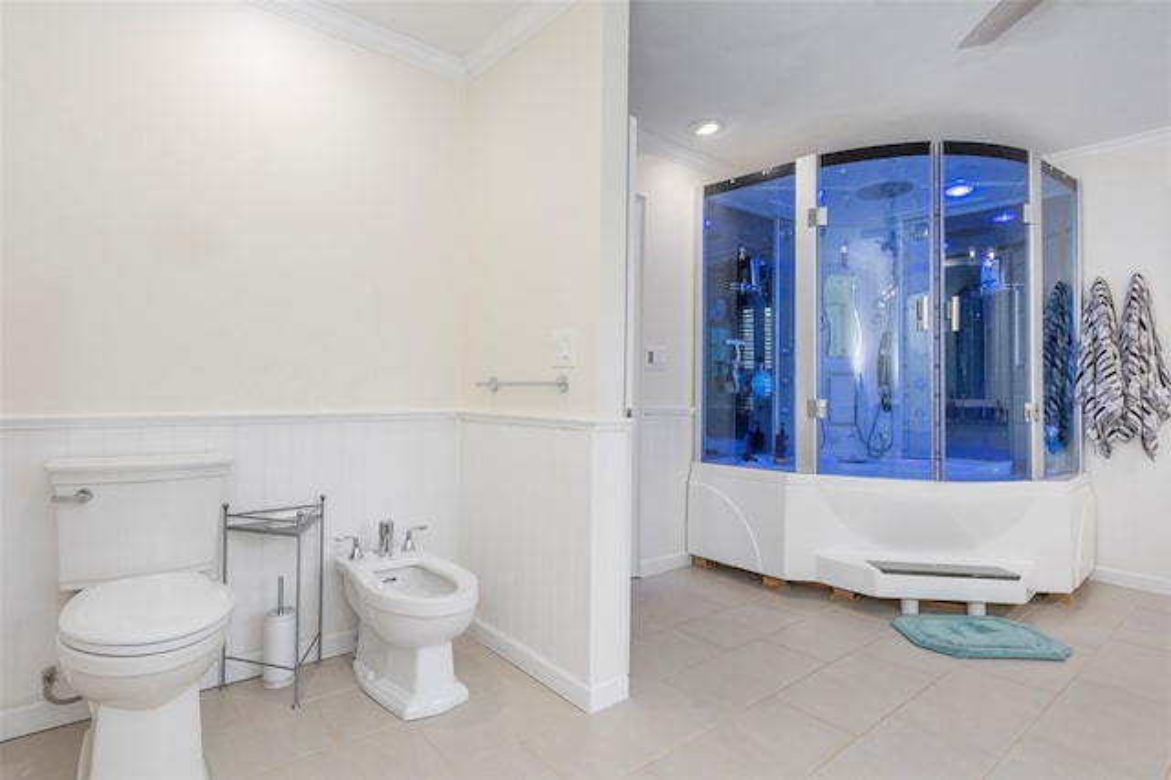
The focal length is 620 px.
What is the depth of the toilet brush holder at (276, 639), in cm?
218.6
